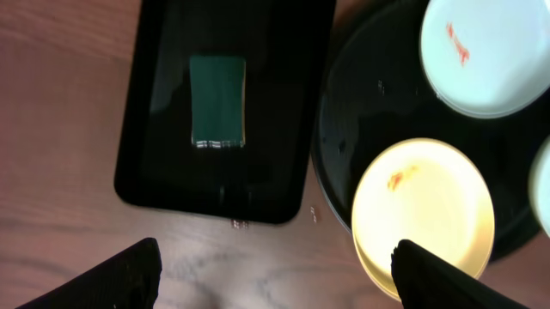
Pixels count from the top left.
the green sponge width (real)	2.1 inches
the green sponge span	3.7 inches
